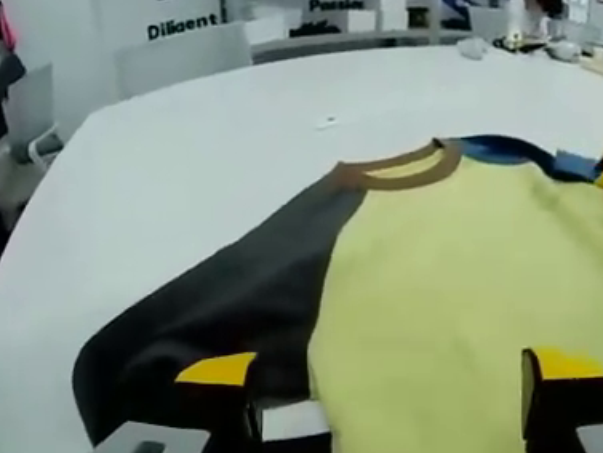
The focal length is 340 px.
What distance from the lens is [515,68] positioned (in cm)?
76.2

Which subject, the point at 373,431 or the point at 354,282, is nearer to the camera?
the point at 373,431

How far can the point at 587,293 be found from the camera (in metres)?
0.158

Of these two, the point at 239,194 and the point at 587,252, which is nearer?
the point at 587,252

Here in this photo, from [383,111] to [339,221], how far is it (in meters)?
0.285

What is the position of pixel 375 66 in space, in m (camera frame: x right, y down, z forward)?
(0.169, -0.402, 0.771)

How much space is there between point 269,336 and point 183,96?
69.0 cm

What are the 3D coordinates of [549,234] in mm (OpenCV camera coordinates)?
(188, 9, 210)

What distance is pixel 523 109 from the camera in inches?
17.82

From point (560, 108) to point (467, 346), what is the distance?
56.1 cm

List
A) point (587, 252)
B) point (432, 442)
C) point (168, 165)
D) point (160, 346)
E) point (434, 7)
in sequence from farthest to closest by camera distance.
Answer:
point (434, 7), point (168, 165), point (587, 252), point (160, 346), point (432, 442)

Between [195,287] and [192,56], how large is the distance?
0.971m

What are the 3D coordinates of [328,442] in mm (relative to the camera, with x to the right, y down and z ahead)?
(6, 99, 133)

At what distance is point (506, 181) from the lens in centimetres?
27.6

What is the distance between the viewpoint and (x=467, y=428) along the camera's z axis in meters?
0.121

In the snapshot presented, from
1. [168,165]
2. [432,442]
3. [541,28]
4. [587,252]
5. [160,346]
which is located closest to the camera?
[432,442]

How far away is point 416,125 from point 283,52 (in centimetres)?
219.0

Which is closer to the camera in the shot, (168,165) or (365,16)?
(168,165)

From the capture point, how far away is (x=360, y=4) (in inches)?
97.81

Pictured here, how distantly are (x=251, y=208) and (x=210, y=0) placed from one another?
2503 mm

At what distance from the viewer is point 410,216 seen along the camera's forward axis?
0.255 m

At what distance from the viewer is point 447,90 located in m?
0.550

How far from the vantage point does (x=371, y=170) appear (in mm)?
318
